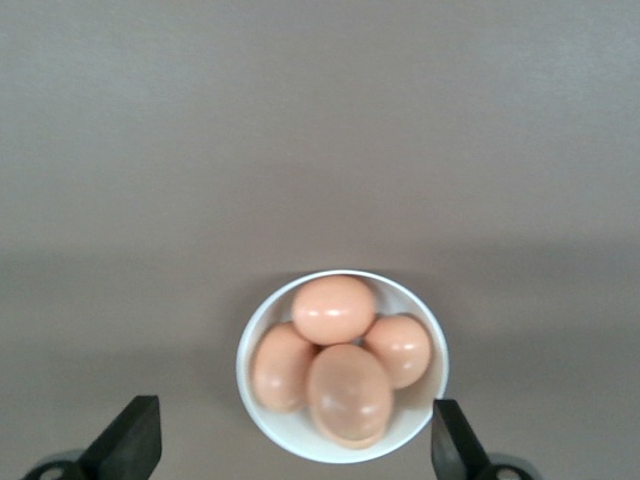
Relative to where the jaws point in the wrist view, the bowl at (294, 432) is 69 millimetres down.
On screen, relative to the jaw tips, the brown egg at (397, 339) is higher.
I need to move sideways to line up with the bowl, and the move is 10 millimetres to the left.
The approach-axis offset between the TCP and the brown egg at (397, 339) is 100 millimetres.
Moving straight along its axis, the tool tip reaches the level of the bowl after 107 millimetres.
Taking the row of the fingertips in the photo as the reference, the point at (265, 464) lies below it.
